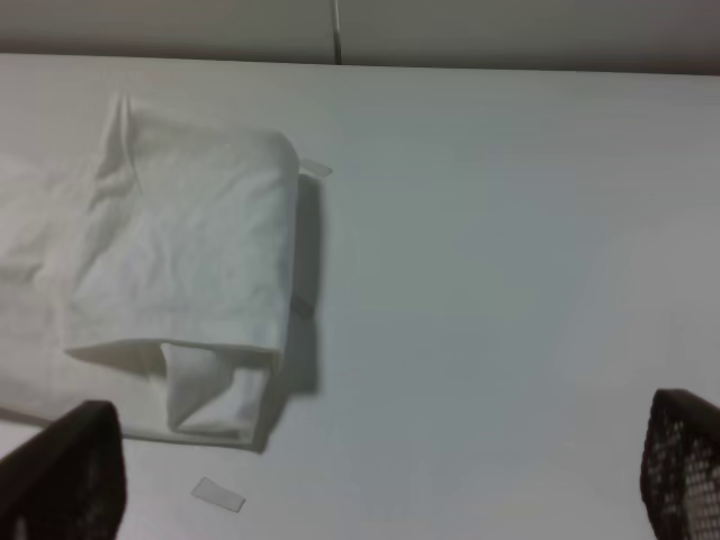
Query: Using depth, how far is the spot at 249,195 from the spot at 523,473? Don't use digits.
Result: twenty-seven centimetres
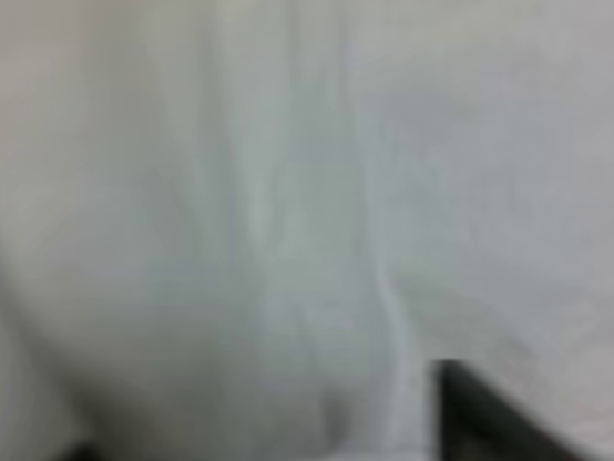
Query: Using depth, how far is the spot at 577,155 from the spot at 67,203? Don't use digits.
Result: sixteen centimetres
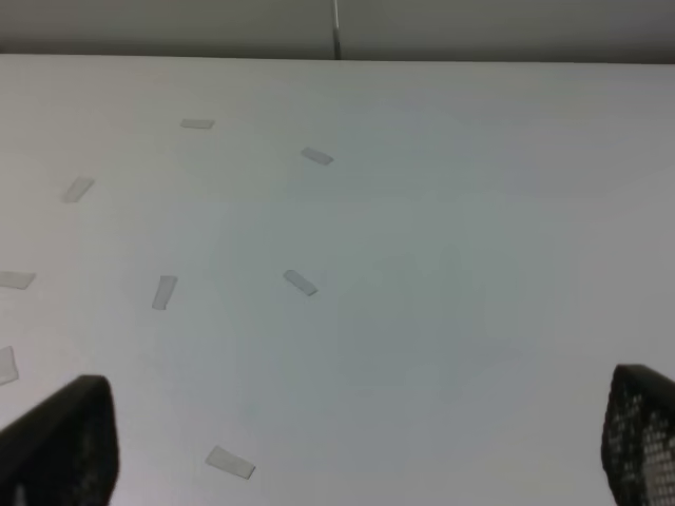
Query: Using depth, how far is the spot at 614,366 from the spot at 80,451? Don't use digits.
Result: thirty-three centimetres
